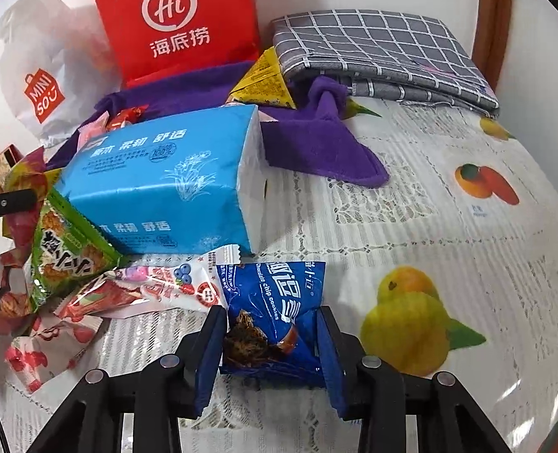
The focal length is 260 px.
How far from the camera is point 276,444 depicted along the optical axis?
0.084 meters

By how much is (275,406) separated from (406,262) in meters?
0.108

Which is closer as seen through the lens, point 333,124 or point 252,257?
point 252,257

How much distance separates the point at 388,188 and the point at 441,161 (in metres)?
0.080

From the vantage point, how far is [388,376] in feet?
0.210

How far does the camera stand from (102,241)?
139mm

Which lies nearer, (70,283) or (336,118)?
(70,283)

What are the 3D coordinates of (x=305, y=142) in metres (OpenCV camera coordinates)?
(0.020, -0.062, 0.183)

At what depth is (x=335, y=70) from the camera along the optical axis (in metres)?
0.248

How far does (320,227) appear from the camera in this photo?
163mm

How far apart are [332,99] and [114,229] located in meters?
0.205

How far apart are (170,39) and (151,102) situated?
104 mm

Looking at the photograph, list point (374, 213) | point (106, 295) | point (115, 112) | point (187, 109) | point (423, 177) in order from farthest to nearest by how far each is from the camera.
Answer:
point (115, 112) > point (187, 109) > point (423, 177) > point (374, 213) > point (106, 295)

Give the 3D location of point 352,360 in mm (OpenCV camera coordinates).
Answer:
(25, 43, 74)

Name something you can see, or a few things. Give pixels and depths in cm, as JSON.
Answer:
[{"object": "blue cookie packet", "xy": [274, 309], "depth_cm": 10.5}]

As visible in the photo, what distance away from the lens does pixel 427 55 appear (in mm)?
298

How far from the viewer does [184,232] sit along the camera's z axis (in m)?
0.139

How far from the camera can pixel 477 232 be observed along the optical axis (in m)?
0.149
